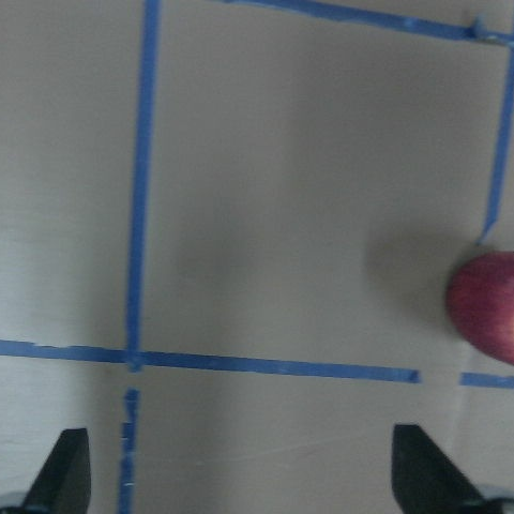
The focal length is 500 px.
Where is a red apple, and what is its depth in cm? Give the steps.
Pixel: (492, 293)
Endpoints: (492, 252), (492, 357)
Apparent size = 357 − 252 = 105 px
Physical size ≈ 7.1 cm
Depth = focal length × physical size ÷ apparent size = 500 × 7.1 ÷ 105 = 33.8 cm
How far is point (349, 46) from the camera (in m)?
0.311
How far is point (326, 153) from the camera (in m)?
0.323
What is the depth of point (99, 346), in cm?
32.7
